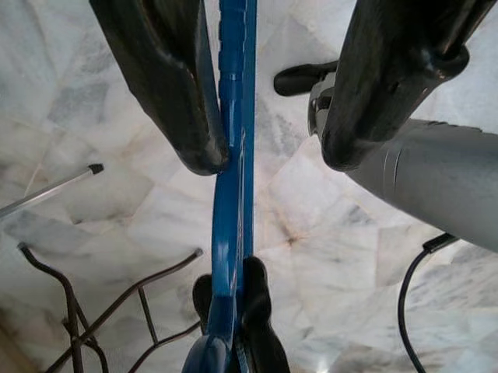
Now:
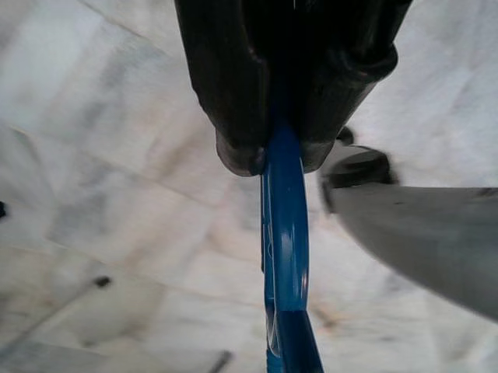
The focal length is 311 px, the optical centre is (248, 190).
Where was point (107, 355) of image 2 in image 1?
[94, 233]
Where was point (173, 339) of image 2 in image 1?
[154, 229]
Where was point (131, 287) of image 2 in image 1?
[122, 177]
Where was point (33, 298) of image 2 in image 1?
[30, 172]
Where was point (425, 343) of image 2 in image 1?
[367, 270]
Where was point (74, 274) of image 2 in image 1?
[70, 156]
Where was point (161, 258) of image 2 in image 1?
[153, 155]
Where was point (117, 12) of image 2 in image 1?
out of view
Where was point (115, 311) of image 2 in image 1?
[105, 197]
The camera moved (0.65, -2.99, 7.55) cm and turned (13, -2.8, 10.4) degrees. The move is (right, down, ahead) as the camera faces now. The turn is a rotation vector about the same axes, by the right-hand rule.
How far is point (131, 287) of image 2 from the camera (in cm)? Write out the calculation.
Match in image 1: (122, 177)
Lens distortion: small
With the camera's turn undone = (122, 177) rotated by (-13, 2.8, -10.4) degrees = (143, 269)
Shift in y = 269 - 287 = -18 px
Pixels from centre = 269 - 190 = 79 px
Depth = (focal length · move down - pixels from centre · move ahead) / shift = (311 · (-2.99) - 79 · 7.55) / (-18) = (-929.89 - 596.45) / (-18) = -1526.34 / (-18) = 84.8 cm
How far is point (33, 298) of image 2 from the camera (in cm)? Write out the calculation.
Match in image 1: (30, 172)
Lens distortion: small
With the camera's turn undone = (30, 172) rotated by (-13, 2.8, -10.4) degrees = (53, 281)
Shift in x = 53 - 33 = 20 px
Pixels from centre = 53 - 248 = -195 px
Depth = (focal length · move right - pixels from centre · move ahead) / shift = (311 · 0.65 - (-195) · 7.55) / 20 = (202.15 - (-1472.25)) / 20 = 1674.4 / 20 = 83.7 cm
